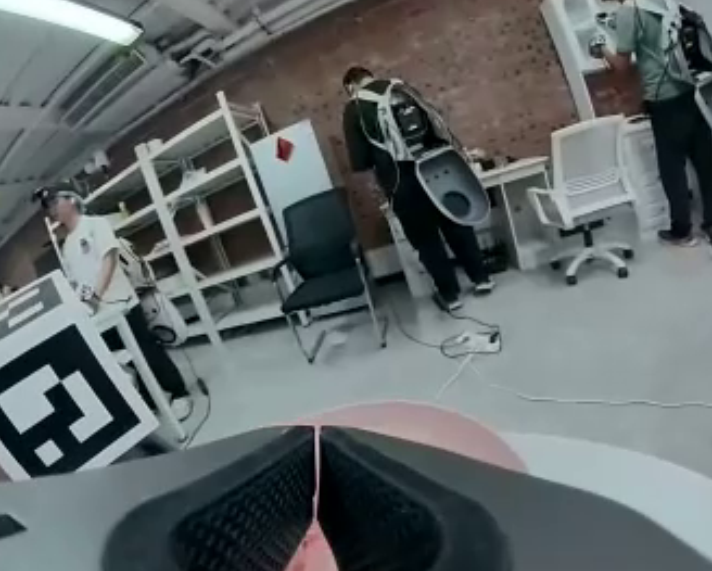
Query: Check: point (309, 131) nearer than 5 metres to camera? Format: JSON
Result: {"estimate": true}
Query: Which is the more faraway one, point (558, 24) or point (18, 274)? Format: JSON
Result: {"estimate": "point (18, 274)"}
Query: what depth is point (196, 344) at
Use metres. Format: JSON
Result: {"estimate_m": 3.04}
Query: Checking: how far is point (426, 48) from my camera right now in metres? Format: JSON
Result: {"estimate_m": 2.26}
